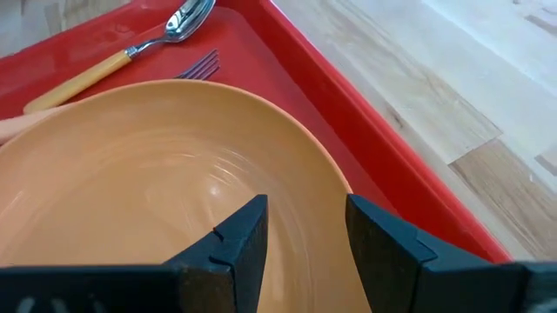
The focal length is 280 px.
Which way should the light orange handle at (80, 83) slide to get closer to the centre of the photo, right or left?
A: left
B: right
B: right
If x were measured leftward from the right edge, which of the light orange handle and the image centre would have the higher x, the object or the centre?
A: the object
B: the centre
A: the object
